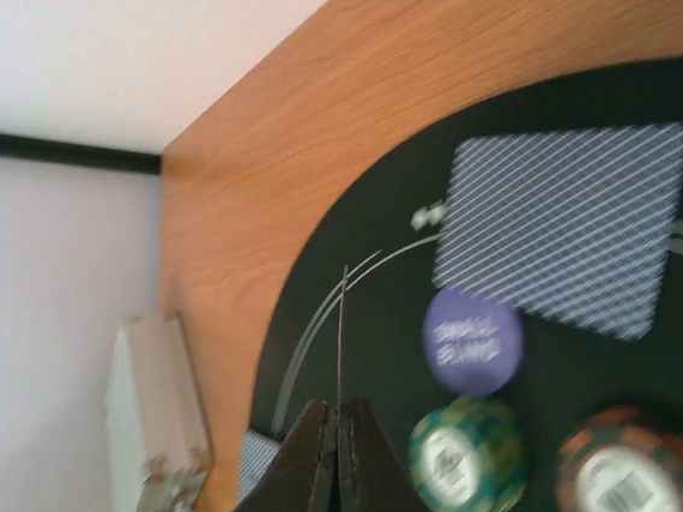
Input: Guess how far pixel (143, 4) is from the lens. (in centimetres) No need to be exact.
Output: Estimated at 31cm.
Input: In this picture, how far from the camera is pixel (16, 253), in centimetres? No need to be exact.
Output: About 63cm from the camera.
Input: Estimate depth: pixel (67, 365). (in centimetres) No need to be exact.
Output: Roughly 66cm from the viewpoint.
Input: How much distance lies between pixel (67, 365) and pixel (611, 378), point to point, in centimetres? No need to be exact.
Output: ~71cm
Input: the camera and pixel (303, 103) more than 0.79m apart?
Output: no
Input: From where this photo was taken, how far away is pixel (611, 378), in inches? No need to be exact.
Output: The camera is 6in from pixel (611, 378).
